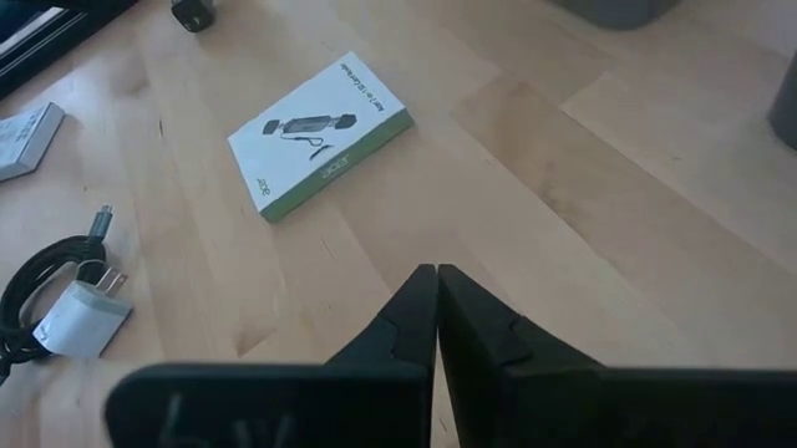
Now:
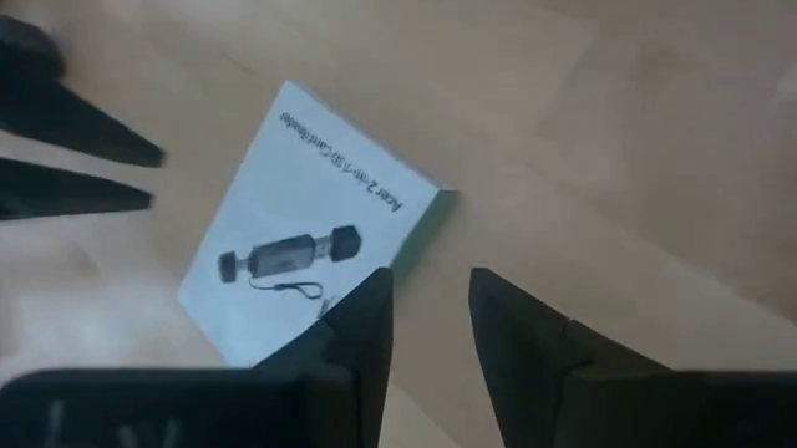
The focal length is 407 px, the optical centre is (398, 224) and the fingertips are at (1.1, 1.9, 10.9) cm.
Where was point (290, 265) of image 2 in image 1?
[310, 128]
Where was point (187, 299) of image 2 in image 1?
[234, 140]
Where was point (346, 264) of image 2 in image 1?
[342, 131]
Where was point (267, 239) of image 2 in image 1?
[303, 116]
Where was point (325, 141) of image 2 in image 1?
[358, 78]
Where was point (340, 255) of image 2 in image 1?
[340, 126]
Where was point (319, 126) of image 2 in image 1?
[358, 71]
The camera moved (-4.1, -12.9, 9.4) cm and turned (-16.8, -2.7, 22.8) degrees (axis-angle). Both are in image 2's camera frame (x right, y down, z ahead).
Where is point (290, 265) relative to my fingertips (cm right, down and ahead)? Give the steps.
In image 1: (310, 128)
Lens distortion: small
Corrected for the turn = (310, 128) rotated by (16.8, 2.7, -22.8) degrees = (263, 38)
Disparity in y = 38 − 265 = -227 px
Pixels from centre = 38 − 224 = -186 px
Depth = (focal length × move down − pixels from centre × move ahead) ÷ disparity = (407 × (-12.9) − (-186) × 9.4) ÷ (-227) = (-5250.3 − (-1748.4)) ÷ (-227) = -3501.9 ÷ (-227) = 15.4 cm
Right of the camera = (x − centre x) × depth ÷ focal length = (290 − 398) × 15.4 ÷ 407 = -4.1 cm
Down from the camera = (y − centre y) × depth ÷ focal length = (265 − 224) × 15.4 ÷ 407 = 1.6 cm
From the fingertips = (right, down, depth) − fingertips = (-4.1, 1.6, 15.4) − (1.1, 1.9, 10.9) = (-5.2, -0.3, 4.5) cm
Between the fingers? no
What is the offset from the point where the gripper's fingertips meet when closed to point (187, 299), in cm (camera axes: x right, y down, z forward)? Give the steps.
In image 1: (234, 140)
Lens distortion: small
Corrected for the turn = (234, 140) rotated by (16.8, 2.7, -22.8) degrees = (198, 85)
Disparity in y = 85 − 299 = -214 px
Pixels from centre = 85 − 224 = -139 px
Depth = (focal length × move down − pixels from centre × move ahead) ÷ disparity = (407 × (-12.9) − (-139) × 9.4) ÷ (-214) = (-5250.3 − (-1306.6)) ÷ (-214) = -3943.7 ÷ (-214) = 18.4 cm
Right of the camera = (x − centre x) × depth ÷ focal length = (187 − 398) × 18.4 ÷ 407 = -9.5 cm
Down from the camera = (y − centre y) × depth ÷ focal length = (299 − 224) × 18.4 ÷ 407 = 3.4 cm
From the fingertips = (right, down, depth) − fingertips = (-9.5, 3.4, 18.4) − (1.1, 1.9, 10.9) = (-10.6, 1.5, 7.5) cm
Between the fingers? no
